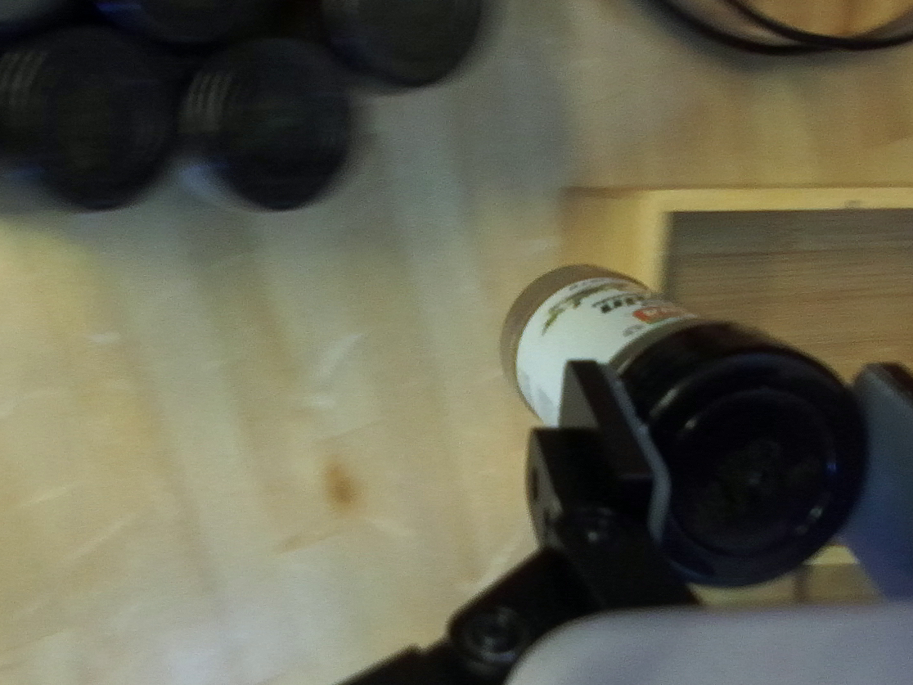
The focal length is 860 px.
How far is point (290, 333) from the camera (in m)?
0.34
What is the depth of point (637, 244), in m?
0.31
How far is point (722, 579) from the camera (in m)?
0.15
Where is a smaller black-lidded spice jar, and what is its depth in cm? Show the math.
Pixel: (271, 105)
Edge pixels: (182, 124), (353, 124)
Apparent span = 353 - 182 = 171 px
Actual span ≈ 4.4 cm
Distance = focal length · actual span / apparent span = 860 · 4.4 / 171 = 22.1 cm
